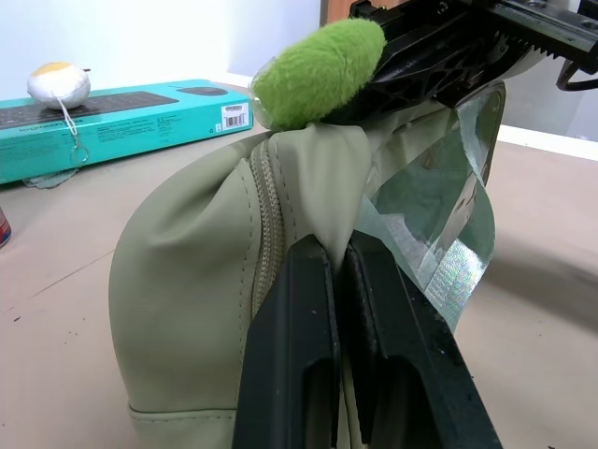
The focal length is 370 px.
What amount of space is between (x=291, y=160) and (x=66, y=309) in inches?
8.54

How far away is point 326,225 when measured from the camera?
9.0cm

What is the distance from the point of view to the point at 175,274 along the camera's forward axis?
0.101 m

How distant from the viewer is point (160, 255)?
0.100 m

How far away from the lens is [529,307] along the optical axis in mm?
253

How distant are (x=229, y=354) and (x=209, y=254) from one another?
0.095 feet

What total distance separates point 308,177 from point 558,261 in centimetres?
29.4

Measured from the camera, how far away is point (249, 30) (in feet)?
2.740

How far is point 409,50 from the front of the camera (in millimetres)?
123

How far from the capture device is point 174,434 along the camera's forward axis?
10.8 centimetres

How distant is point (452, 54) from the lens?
0.423 feet

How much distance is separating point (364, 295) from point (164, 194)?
0.228ft

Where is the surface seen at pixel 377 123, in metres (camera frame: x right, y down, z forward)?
(0.028, -0.037, 0.136)

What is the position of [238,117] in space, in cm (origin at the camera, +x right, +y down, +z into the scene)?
(-8.4, -14.3, 49.1)

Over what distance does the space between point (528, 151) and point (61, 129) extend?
0.582 m

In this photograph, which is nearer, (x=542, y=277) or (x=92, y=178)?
(x=542, y=277)

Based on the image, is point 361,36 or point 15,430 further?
point 15,430

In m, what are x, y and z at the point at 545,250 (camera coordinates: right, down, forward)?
(0.208, 0.022, 0.311)

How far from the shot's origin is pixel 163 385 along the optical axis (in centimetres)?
10.7

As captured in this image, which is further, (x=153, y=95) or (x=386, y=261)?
(x=153, y=95)

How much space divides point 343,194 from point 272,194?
0.77 inches

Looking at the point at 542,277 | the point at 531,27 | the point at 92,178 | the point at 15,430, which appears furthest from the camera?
the point at 92,178

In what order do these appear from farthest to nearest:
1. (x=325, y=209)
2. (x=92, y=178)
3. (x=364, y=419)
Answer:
(x=92, y=178)
(x=325, y=209)
(x=364, y=419)
